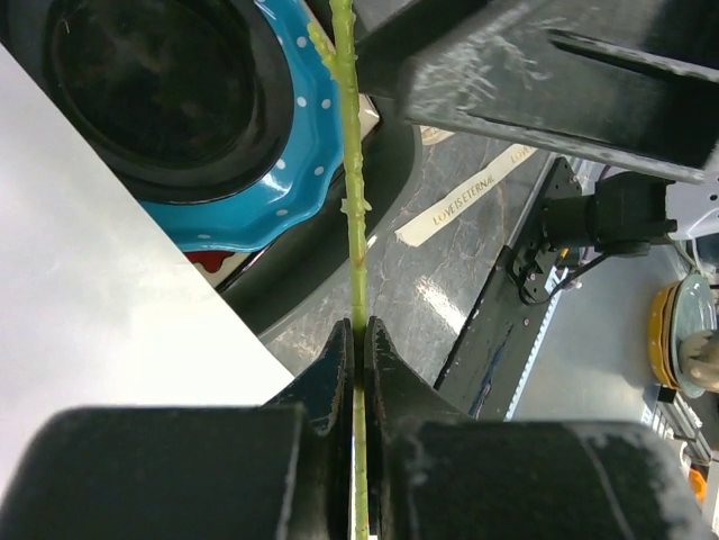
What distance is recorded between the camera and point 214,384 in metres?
0.253

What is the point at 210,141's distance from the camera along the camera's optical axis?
9.87 inches

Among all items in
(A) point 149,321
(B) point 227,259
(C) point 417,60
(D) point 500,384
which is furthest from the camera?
(D) point 500,384

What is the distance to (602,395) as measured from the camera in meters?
0.653

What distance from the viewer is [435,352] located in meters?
0.441

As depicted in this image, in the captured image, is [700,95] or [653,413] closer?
[700,95]

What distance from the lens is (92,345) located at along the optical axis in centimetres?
21.6

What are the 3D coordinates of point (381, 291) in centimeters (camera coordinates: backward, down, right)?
(-40.0, 1.8, 1.4)

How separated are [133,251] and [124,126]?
2.61 inches

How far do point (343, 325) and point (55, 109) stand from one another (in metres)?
0.168

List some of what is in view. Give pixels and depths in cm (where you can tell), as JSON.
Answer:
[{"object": "tray", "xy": [309, 282], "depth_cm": 29.4}, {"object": "stem", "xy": [356, 215]}]

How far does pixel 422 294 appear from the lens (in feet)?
1.417

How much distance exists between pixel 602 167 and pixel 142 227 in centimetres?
66.0

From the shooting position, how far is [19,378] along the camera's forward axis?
21.3 cm

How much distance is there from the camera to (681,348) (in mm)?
739

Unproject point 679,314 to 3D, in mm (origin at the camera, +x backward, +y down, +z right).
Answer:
(-734, 72, 527)

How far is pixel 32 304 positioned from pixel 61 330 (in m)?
0.017

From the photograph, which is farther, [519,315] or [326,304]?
[519,315]
